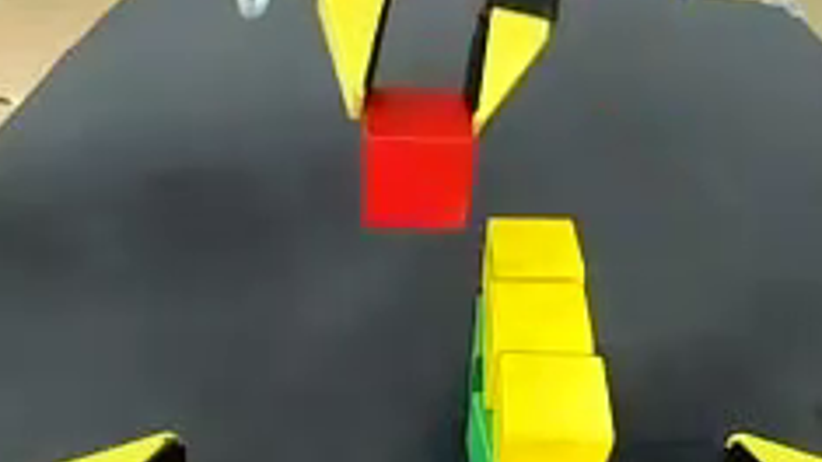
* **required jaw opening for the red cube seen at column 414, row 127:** 30 mm.
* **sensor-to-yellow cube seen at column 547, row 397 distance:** 197 mm.
